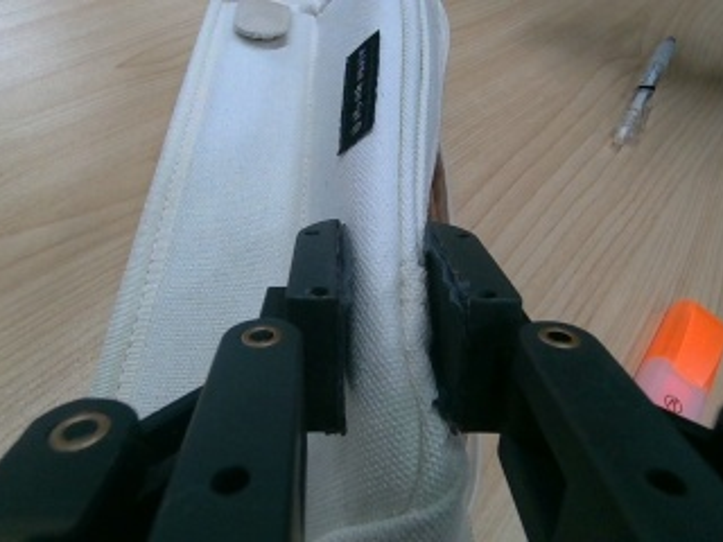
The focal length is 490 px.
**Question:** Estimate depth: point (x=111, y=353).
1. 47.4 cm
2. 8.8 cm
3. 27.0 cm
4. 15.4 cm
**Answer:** 4. 15.4 cm

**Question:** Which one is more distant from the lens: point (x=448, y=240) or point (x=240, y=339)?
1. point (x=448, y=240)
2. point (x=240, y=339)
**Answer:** 1. point (x=448, y=240)

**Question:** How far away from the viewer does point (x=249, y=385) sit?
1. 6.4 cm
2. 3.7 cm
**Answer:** 1. 6.4 cm

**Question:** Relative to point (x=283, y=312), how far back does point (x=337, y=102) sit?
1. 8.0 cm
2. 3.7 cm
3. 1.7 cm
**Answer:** 1. 8.0 cm

